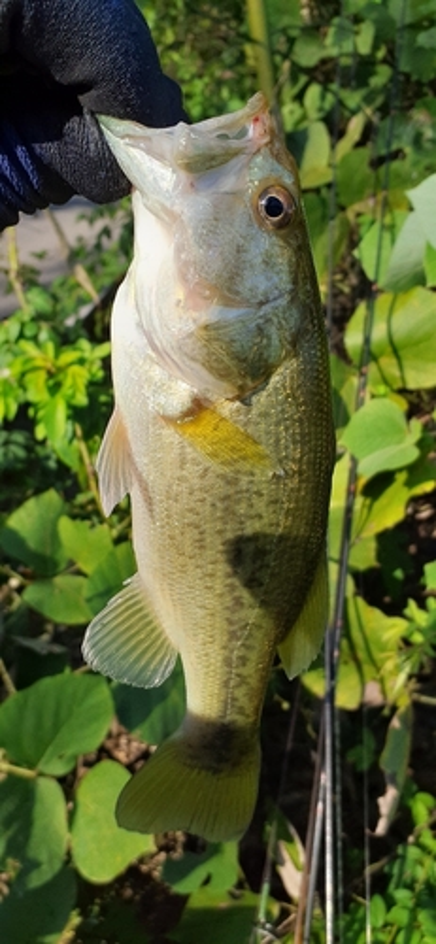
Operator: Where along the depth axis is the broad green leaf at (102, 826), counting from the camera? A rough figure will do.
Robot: 27 in
